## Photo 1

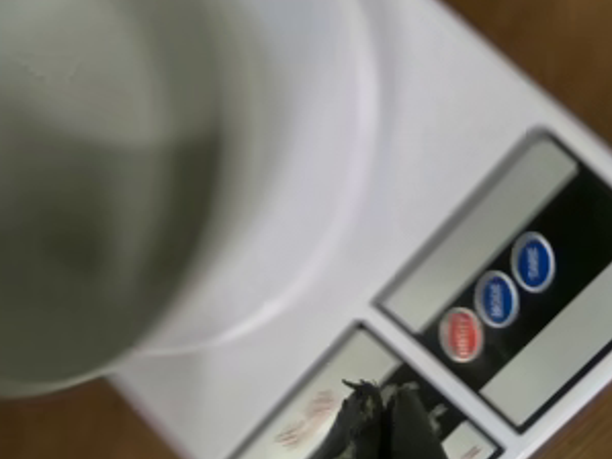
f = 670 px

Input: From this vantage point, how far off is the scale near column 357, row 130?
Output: 16.9 cm.
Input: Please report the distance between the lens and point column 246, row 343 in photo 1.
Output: 20.2 cm.
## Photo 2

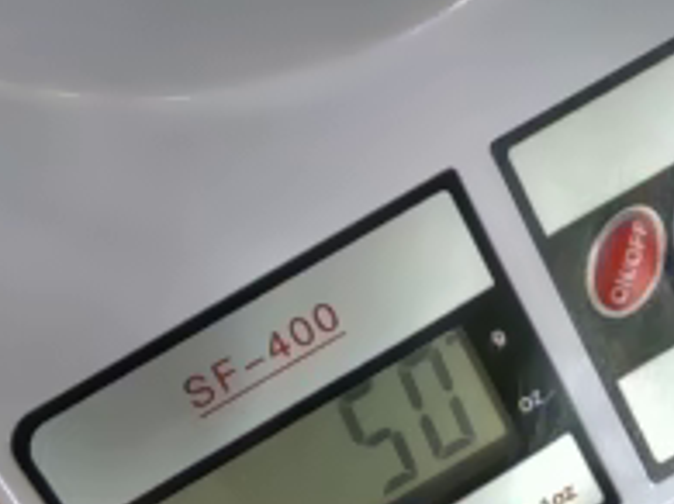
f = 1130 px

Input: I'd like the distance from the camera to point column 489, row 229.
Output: 15.2 cm.
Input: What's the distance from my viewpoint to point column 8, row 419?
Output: 14.3 cm.
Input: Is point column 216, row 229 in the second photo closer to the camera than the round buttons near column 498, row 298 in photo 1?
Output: Yes.
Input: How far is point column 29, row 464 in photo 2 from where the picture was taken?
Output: 14.4 cm.
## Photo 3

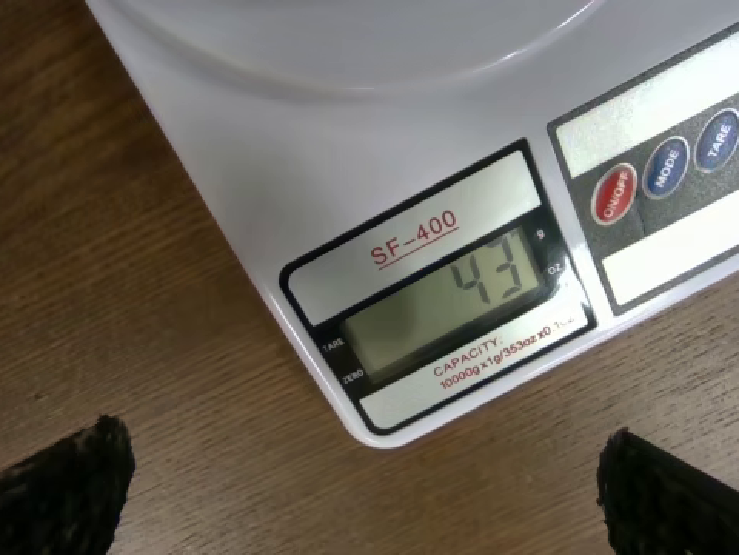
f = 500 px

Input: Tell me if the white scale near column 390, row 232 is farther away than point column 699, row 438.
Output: No.
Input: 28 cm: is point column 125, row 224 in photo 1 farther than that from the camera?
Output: No.
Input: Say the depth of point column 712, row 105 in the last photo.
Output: 12.0 cm.
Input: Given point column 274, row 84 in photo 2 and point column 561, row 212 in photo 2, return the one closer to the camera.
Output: Point column 274, row 84 in photo 2.
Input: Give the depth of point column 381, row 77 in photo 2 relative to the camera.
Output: 14.7 cm.
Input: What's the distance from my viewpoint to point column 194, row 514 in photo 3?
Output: 15.7 cm.
